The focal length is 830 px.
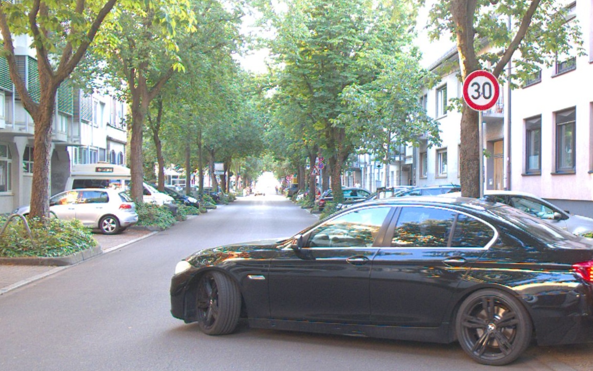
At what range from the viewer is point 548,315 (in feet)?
23.7

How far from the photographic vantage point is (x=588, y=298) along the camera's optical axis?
7124 mm

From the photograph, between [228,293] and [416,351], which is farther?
[228,293]

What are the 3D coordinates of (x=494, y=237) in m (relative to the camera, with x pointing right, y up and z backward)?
(1.81, -0.45, -7.44)

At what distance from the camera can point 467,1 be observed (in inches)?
511

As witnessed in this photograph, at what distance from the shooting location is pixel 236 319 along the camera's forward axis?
8604 mm

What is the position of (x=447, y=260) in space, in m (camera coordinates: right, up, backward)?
(1.39, -0.66, -7.54)

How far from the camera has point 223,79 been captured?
122 feet

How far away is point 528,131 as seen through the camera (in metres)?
29.4

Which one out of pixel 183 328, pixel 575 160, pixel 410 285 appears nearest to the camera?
pixel 410 285

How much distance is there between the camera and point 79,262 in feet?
59.9

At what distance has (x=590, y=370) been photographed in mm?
6879

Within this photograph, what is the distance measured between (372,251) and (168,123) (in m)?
34.3

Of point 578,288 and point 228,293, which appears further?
point 228,293

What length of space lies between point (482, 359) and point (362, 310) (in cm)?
124

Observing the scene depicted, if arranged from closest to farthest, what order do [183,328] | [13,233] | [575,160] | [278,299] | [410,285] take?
[410,285] → [278,299] → [183,328] → [13,233] → [575,160]

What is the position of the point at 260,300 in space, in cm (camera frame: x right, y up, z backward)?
(-36, -111, -847)

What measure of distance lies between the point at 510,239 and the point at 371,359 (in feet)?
5.39

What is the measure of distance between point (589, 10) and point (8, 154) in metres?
24.8

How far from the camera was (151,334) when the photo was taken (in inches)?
347

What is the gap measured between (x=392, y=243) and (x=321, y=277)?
0.79 m

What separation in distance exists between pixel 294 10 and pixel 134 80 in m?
7.21

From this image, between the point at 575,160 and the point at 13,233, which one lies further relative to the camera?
the point at 575,160
